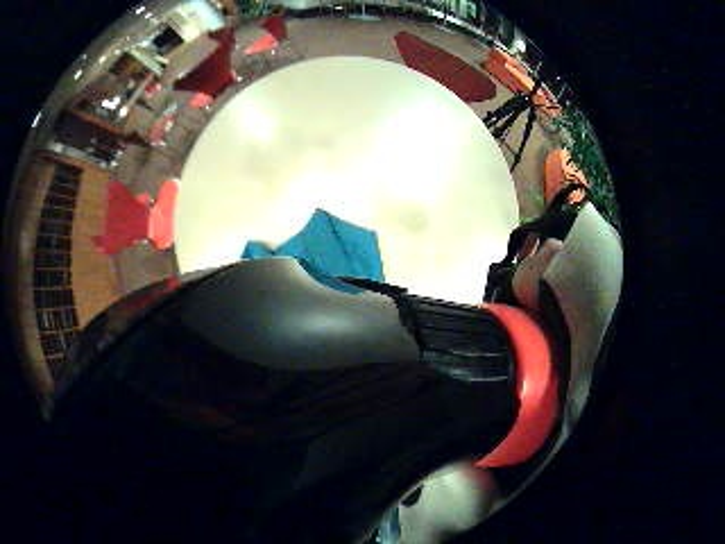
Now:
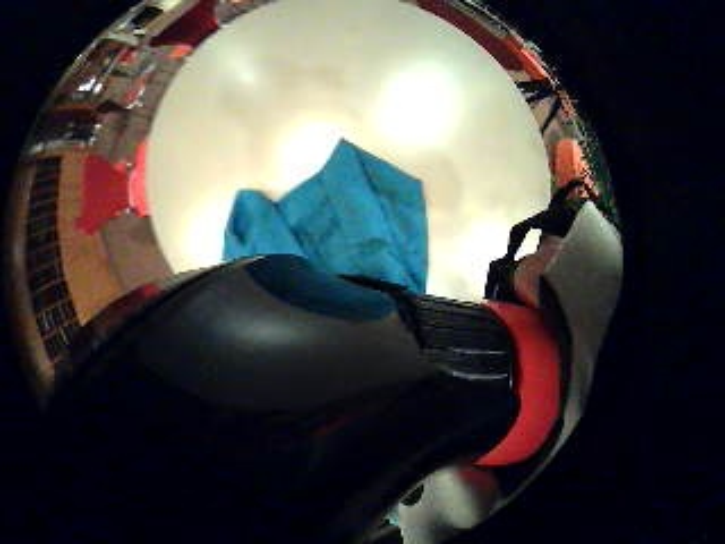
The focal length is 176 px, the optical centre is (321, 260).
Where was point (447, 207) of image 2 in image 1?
[405, 251]
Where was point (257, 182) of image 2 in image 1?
[262, 232]
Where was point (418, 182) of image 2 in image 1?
[373, 234]
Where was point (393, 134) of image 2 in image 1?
[357, 199]
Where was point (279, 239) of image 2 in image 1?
hidden
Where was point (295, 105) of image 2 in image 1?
[289, 178]
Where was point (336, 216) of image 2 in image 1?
[315, 261]
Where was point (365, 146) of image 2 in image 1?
[337, 209]
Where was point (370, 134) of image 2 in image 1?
[340, 200]
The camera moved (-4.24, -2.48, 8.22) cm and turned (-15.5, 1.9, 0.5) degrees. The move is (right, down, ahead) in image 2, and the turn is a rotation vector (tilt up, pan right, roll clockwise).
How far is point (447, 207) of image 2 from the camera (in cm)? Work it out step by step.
Match in image 1: (405, 251)
Lens distortion: too large to triangulate
Depth ≈ 20.9 cm
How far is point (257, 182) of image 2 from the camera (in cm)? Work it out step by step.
Match in image 1: (262, 232)
Lens distortion: too large to triangulate
Depth ≈ 25.3 cm
